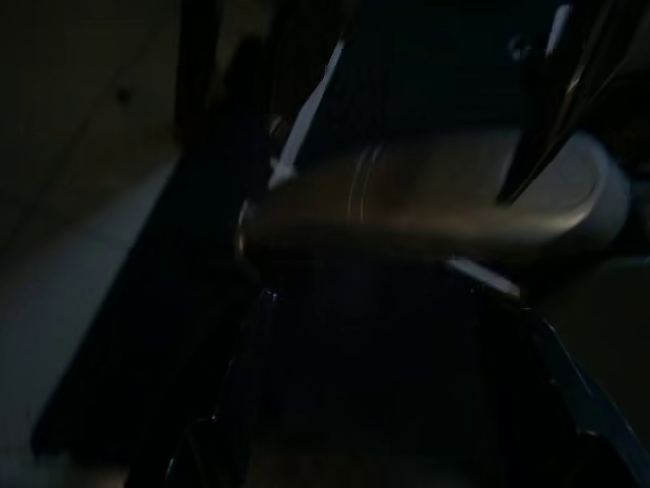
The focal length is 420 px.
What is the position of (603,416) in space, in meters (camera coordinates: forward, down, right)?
(0.065, 0.028, 0.044)

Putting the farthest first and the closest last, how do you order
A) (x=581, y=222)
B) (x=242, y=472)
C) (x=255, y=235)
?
1. (x=255, y=235)
2. (x=581, y=222)
3. (x=242, y=472)

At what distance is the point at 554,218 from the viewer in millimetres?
241

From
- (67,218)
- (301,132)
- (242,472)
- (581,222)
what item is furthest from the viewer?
(301,132)

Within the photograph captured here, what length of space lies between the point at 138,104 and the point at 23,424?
61.7 centimetres

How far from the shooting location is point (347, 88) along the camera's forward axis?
105.1cm

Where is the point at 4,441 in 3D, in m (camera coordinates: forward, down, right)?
(0.598, 0.289, -0.473)

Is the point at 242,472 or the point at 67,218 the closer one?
the point at 242,472

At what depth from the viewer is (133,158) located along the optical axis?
837mm

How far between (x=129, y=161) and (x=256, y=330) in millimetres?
860

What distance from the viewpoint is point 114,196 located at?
804mm

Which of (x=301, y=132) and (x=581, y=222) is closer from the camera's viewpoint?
(x=581, y=222)

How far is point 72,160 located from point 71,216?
11.4 cm

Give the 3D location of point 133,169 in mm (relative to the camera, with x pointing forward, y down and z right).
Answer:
(833, -151, -397)

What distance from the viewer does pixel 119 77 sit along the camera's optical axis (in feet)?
2.809

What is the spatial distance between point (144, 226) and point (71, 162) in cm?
19.5

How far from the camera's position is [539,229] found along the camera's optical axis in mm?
244

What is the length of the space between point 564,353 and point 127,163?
90.0 cm

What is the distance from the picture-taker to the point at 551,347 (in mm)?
77

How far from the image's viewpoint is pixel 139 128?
0.846 m

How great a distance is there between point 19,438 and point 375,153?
0.671m

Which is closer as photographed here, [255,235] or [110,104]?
[255,235]

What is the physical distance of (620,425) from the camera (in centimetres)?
6.4
